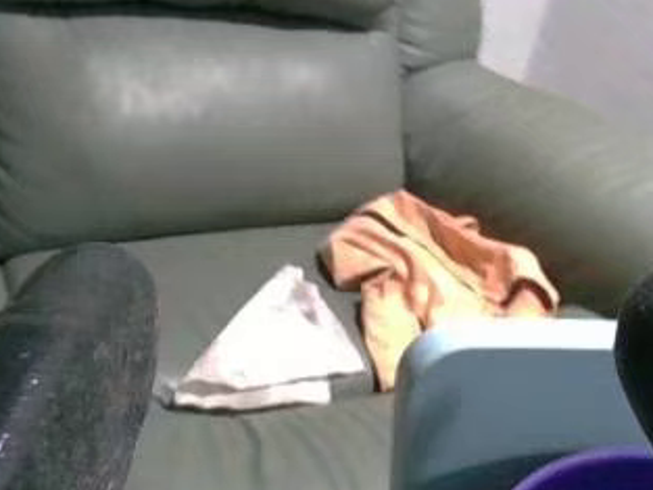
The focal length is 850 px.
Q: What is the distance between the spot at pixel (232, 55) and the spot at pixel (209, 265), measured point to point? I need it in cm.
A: 24.8 cm.
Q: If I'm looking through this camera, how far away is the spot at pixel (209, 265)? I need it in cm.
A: 87.7 cm.
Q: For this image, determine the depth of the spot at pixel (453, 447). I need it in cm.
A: 49.6 cm.
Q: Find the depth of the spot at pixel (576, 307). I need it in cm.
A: 88.2 cm.
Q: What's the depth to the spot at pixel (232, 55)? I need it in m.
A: 0.953 m.
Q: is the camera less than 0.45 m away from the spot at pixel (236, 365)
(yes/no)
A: No.
